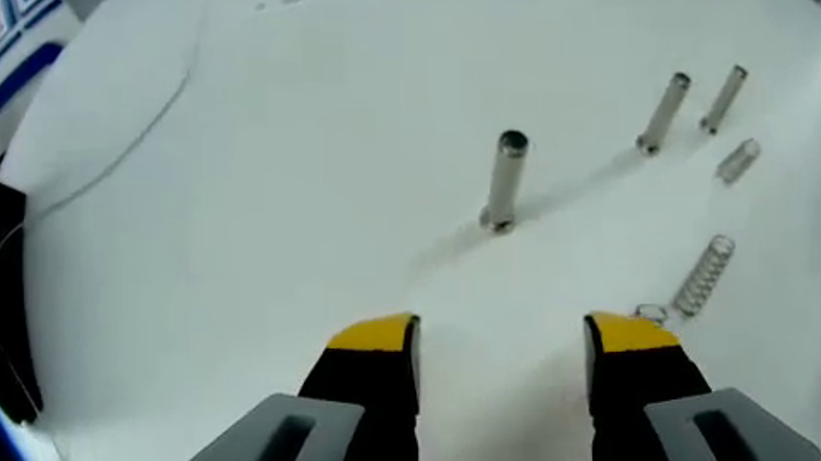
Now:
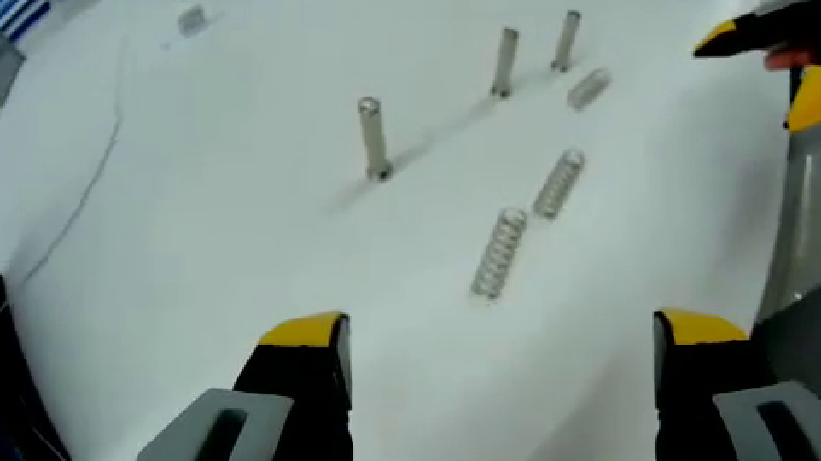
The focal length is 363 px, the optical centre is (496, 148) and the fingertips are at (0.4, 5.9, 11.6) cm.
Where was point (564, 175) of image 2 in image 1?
[710, 266]
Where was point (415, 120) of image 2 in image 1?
[550, 164]
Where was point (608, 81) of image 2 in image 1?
[757, 154]
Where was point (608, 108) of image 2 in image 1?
[756, 187]
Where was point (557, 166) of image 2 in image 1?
[704, 254]
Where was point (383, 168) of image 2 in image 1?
[504, 216]
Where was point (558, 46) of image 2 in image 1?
[714, 104]
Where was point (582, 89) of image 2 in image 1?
[735, 161]
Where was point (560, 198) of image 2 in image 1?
[705, 295]
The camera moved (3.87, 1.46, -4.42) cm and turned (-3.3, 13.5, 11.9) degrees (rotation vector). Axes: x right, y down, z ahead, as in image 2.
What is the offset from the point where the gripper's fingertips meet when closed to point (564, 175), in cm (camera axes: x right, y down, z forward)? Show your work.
In image 1: (710, 266)
Lens distortion: too large to triangulate
Depth ≈ 22.5 cm
Right of the camera = (x − centre x) × depth / focal length = (564 − 496) × 22.5 / 363 = 4.2 cm
Down from the camera = (y − centre y) × depth / focal length = (175 − 148) × 22.5 / 363 = 1.7 cm
Offset = (right, down, depth) − fingertips = (4.2, 1.7, 22.5) − (0.4, 5.9, 11.6) = (3.8, -4.2, 10.9) cm
Between the fingers? no
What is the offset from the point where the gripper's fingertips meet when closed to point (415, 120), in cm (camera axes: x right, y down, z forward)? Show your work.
In image 1: (550, 164)
Lens distortion: small
Corrected for the turn = (550, 164) rotated by (3.3, -13.5, -11.9) degrees = (465, 141)
Parallax in x = 465 − 415 = 50 px
Pixels from centre = 465 − 496 = -31 px
Depth = (focal length × move right − pixels from centre × move ahead) / parallax = (363 × 3.87 − (-31) × (-4.42)) / 50 = (1404.81 − 137.02) / 50 = 1267.79 / 50 = 25.4 cm
Right of the camera = (x − centre x) × depth / focal length = (415 − 496) × 25.4 / 363 = -5.7 cm
Down from the camera = (y − centre y) × depth / focal length = (120 − 148) × 25.4 / 363 = -2.0 cm
Offset = (right, down, depth) − fingertips = (-5.7, -2.0, 25.4) − (0.4, 5.9, 11.6) = (-6.1, -7.9, 13.8) cm
Between the fingers? no
